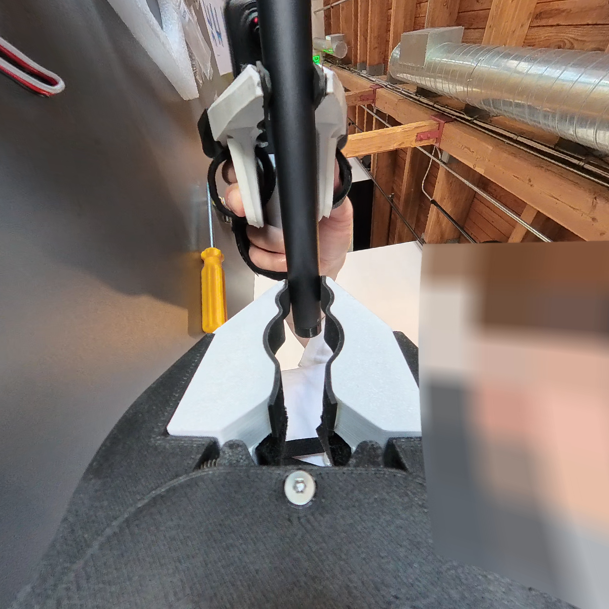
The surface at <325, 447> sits 26.4 centimeters from the camera.
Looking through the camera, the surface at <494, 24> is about 217.0 centimeters away.
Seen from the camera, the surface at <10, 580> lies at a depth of 6.2 centimeters.
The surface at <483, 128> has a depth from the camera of 231.0 centimeters.
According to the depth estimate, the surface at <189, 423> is 6.6 centimeters from the camera.
